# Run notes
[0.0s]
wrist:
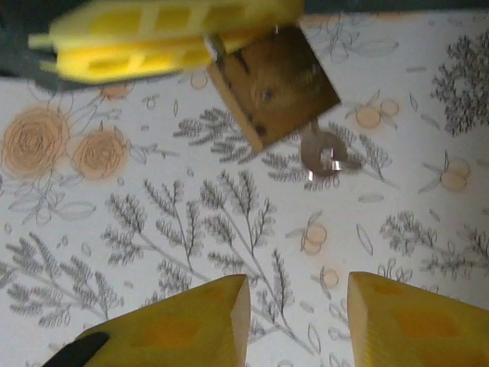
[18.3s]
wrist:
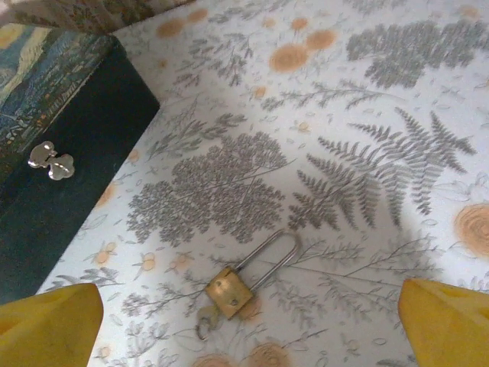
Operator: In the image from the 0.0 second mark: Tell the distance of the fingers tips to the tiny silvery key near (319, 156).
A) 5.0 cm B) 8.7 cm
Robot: B
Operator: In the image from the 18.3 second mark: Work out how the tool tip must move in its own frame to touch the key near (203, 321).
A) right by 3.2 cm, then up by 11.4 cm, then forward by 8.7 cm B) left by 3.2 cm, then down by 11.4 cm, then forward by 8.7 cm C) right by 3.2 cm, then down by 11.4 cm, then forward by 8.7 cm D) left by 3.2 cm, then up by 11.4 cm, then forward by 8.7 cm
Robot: B
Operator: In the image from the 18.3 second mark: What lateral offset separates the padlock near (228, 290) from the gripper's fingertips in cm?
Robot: Left by 1.4 cm
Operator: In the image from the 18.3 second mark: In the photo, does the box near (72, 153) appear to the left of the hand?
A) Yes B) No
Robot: A
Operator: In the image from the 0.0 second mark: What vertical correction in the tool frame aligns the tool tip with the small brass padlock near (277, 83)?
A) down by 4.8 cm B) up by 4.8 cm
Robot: B
